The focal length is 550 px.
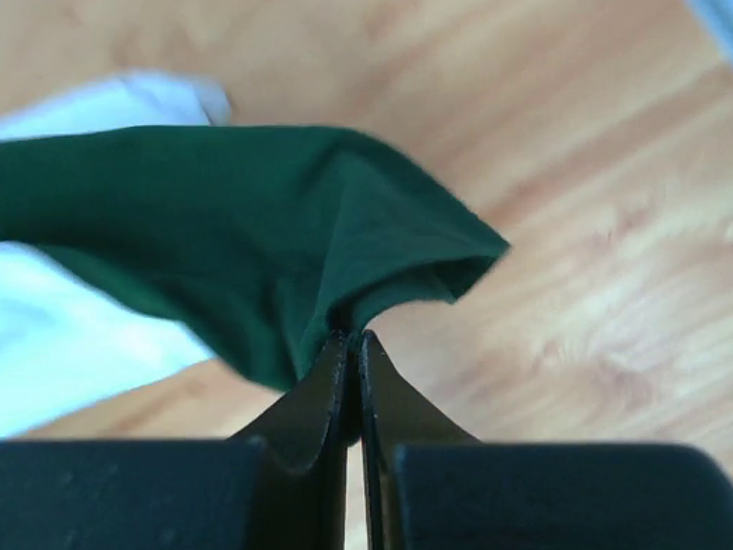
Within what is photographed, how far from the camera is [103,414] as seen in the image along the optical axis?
0.49 metres

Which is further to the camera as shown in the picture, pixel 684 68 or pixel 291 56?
pixel 291 56

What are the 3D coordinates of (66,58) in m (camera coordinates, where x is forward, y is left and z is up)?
(0.494, 0.277, 0.200)

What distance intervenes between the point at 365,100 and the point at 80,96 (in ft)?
0.90

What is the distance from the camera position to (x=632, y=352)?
0.36 m

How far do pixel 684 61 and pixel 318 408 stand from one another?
367 millimetres

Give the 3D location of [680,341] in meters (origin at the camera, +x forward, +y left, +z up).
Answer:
(0.353, -0.204, -0.043)

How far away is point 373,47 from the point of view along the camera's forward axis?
407 mm

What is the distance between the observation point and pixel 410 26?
398 mm

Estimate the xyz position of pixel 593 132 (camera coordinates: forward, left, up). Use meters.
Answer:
(0.364, -0.152, 0.095)

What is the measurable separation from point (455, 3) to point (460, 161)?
11.3 cm

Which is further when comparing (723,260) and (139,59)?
(139,59)

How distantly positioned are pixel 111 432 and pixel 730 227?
20.29 inches

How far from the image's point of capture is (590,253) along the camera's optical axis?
36.7 cm

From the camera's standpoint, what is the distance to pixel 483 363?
15.41 inches

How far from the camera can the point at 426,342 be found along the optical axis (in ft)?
1.32

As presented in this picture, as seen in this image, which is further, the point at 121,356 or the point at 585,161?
the point at 121,356

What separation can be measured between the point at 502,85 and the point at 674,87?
0.11 metres

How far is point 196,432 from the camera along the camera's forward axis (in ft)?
1.52

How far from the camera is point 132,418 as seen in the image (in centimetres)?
48.4

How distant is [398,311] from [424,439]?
330mm

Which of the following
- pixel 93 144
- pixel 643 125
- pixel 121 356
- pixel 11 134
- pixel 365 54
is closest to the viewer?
pixel 93 144

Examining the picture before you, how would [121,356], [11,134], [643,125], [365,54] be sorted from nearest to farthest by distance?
[643,125]
[365,54]
[121,356]
[11,134]
